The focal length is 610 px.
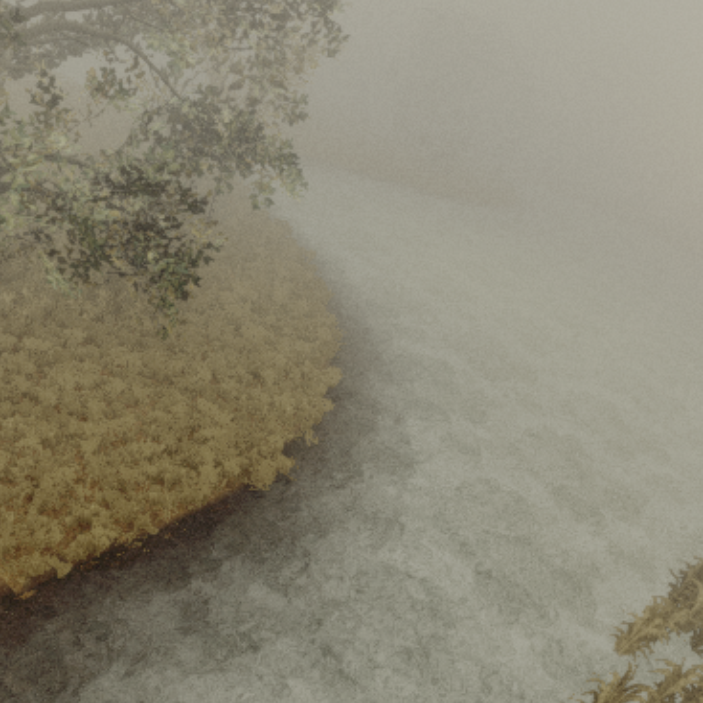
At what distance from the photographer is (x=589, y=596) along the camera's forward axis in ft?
47.1

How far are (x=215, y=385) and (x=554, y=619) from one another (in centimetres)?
971

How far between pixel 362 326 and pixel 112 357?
10.3m

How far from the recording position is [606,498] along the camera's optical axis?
18521 millimetres

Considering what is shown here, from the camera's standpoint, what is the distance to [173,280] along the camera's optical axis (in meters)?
12.8

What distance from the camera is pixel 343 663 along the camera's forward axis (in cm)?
1027

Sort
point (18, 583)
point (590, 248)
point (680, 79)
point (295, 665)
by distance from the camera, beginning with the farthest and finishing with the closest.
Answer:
point (680, 79) → point (590, 248) → point (295, 665) → point (18, 583)

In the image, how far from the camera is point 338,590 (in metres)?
11.6

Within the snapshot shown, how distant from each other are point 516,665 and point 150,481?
8036 millimetres

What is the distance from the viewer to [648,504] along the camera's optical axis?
62.7ft

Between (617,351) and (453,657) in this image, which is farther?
(617,351)

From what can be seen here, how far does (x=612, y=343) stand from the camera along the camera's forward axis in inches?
1276

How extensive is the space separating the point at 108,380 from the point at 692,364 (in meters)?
30.3

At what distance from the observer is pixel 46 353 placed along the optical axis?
14495 millimetres

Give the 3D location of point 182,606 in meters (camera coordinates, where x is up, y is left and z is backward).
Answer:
(-4.40, 2.91, -9.97)

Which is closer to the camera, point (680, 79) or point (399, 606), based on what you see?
point (399, 606)

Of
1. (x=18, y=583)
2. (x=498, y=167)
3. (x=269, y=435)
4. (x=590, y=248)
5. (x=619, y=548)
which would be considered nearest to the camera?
(x=18, y=583)

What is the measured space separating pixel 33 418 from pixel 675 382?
28259 millimetres

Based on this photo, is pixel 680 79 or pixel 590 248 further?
pixel 680 79

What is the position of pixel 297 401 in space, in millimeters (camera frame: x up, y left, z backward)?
(-1380, 1487, -16314)

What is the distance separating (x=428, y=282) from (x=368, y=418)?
14731 mm
